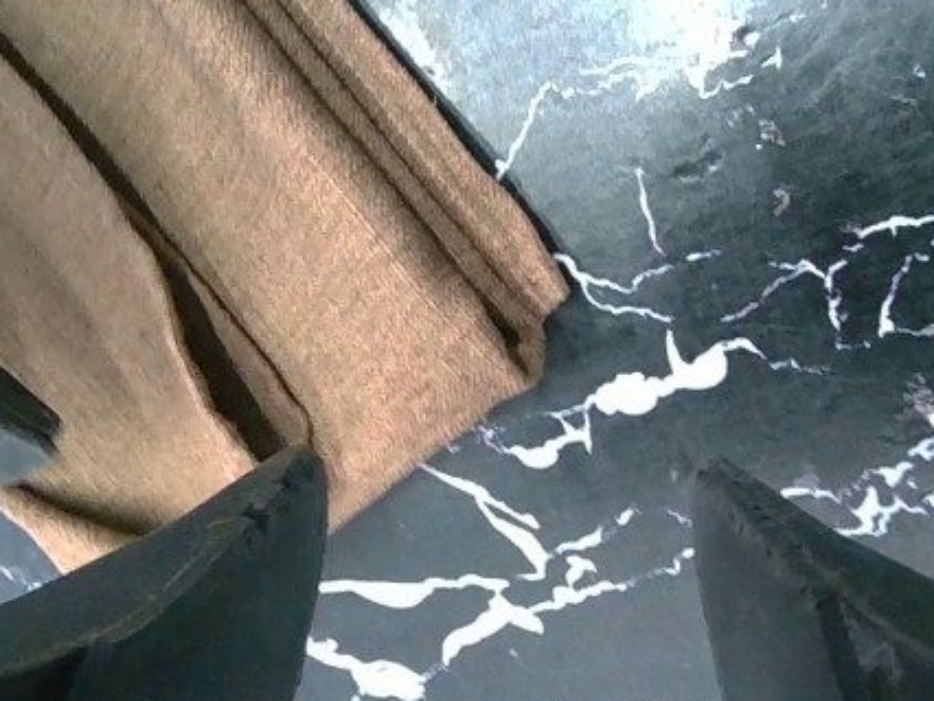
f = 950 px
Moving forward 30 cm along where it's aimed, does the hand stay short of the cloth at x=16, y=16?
no

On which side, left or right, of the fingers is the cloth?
left

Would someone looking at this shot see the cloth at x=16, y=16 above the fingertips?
yes

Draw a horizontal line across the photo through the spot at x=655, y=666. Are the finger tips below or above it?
above

